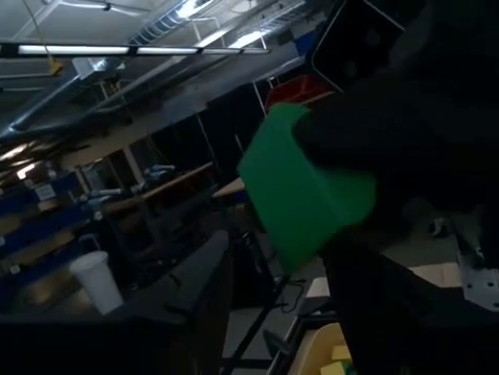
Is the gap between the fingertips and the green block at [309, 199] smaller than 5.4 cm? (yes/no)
yes
